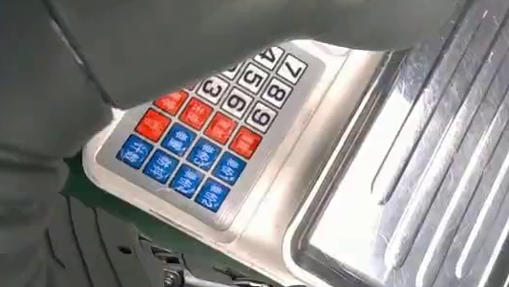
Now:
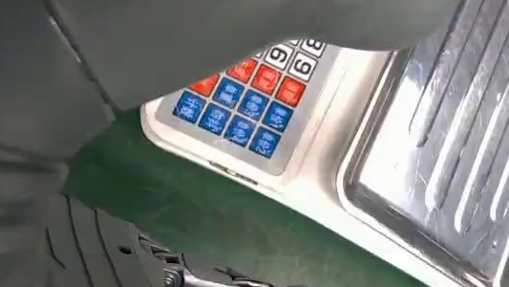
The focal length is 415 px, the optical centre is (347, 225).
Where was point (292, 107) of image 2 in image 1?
[246, 159]
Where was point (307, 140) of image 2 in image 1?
[257, 195]
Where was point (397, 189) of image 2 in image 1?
[353, 249]
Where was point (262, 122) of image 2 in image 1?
[211, 174]
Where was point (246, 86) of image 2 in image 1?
[199, 134]
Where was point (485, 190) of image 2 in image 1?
[452, 247]
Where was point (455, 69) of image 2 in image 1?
[428, 123]
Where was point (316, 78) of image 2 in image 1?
[274, 131]
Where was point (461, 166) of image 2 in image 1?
[427, 225]
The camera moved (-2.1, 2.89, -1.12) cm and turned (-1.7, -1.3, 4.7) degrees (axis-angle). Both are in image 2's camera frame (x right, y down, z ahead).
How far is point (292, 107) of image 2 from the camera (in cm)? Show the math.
In image 1: (246, 159)
Lens distortion: small
Corrected for the turn = (246, 159) rotated by (1.7, 1.3, -4.7) degrees = (250, 155)
Disparity in y = 155 - 107 = 48 px
Pixels from centre = 155 - 225 = -70 px
Depth = (focal length × move down - pixels from centre × move ahead) / disparity = (415 × 2.89 - (-70) × (-1.12)) / 48 = (1199.35 - 78.4) / 48 = 1120.95 / 48 = 23.4 cm
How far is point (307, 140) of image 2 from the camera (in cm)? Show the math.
In image 1: (257, 195)
Lens distortion: small
Corrected for the turn = (257, 195) rotated by (1.7, 1.3, -4.7) degrees = (264, 190)
Disparity in y = 190 - 140 = 50 px
Pixels from centre = 190 - 225 = -35 px
Depth = (focal length × move down - pixels from centre × move ahead) / disparity = (415 × 2.89 - (-35) × (-1.12)) / 50 = (1199.35 - 39.2) / 50 = 1160.15 / 50 = 23.2 cm
